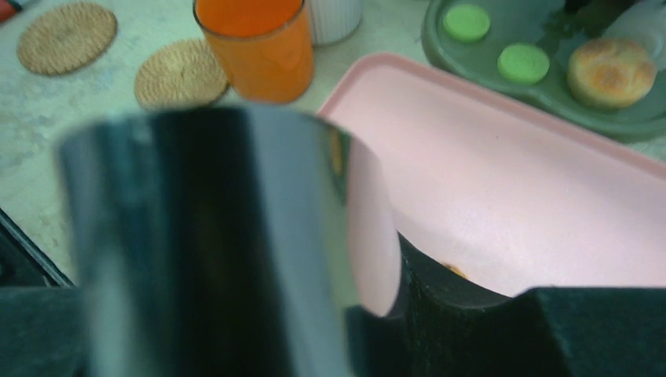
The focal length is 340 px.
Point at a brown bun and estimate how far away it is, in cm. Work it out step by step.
Location: (612, 72)
Edges: (610, 109), (614, 37)
Span in pixels = √((614 − 610)² + (109 − 37)²) = 72 px
Real span ≈ 6.1 cm
Depth = focal length × real span / span in pixels = 340 × 6.1 / 72 = 28.8 cm
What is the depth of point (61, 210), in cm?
29.5
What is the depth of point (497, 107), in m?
0.303
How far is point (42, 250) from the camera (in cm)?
28.1
